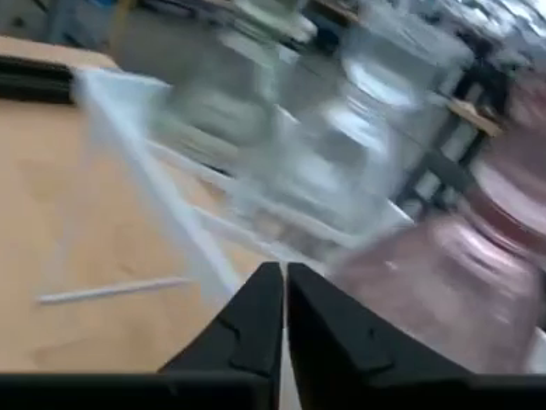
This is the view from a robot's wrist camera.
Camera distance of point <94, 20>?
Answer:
Around 302.3 cm.
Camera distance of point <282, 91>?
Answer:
Around 20.9 cm.
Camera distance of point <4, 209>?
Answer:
Around 33.0 cm.
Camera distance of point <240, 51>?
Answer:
Around 20.2 cm.
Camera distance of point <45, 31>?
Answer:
Around 223.5 cm.
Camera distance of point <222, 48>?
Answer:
Around 20.2 cm.
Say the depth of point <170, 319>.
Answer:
Around 32.2 cm.
